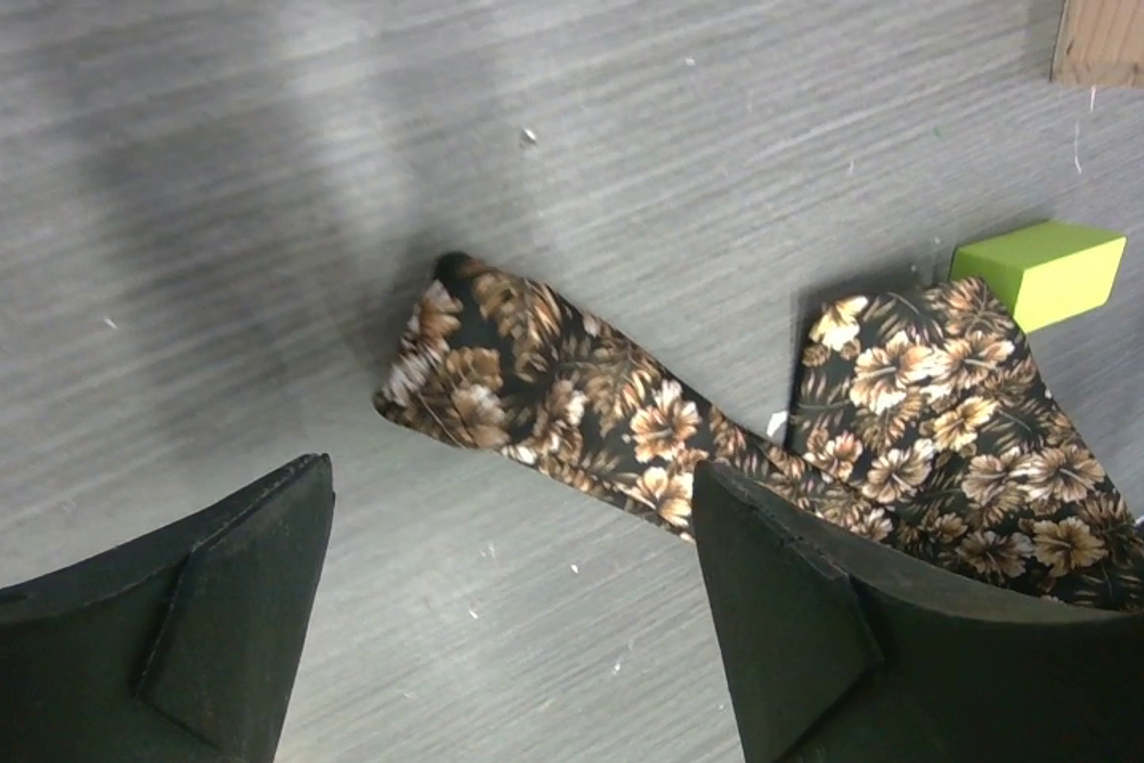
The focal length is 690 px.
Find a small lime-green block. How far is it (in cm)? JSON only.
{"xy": [1045, 264], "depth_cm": 21.5}
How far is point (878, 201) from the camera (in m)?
0.207
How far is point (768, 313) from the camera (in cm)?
20.7
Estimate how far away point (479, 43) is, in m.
0.141
